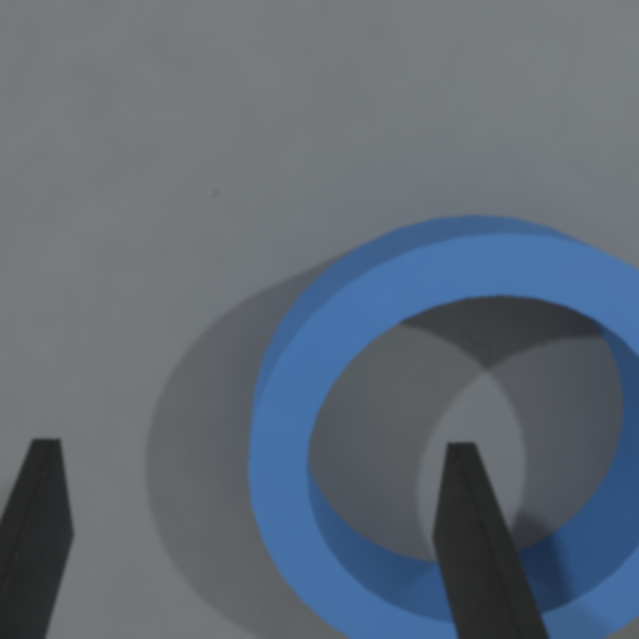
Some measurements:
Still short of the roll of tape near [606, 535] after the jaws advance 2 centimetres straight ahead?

Yep.

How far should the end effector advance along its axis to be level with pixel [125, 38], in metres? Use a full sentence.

The forward distance from the fingertips along the gripper's axis to pixel [125, 38] is 0.088 metres.

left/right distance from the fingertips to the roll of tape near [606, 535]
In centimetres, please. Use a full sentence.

I need to move sideways to line up with the roll of tape near [606, 535], and the move is 8.1 centimetres right.

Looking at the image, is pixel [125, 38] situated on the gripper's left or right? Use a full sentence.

Pixel [125, 38] lies to the gripper's left.

